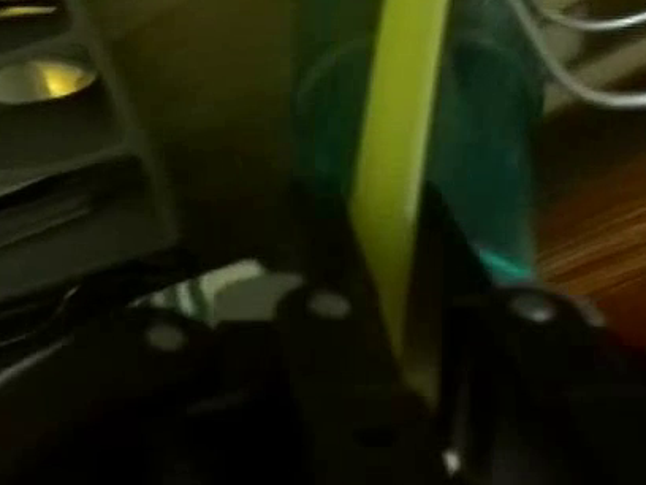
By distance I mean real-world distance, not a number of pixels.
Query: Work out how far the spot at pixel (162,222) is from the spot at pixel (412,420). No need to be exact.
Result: Just about 16 in.
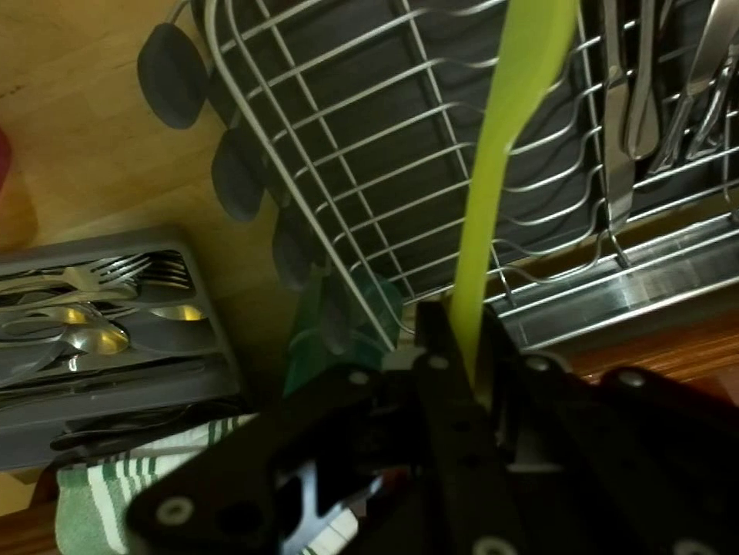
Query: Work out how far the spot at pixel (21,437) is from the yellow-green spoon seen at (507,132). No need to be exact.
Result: Just about 24 in.
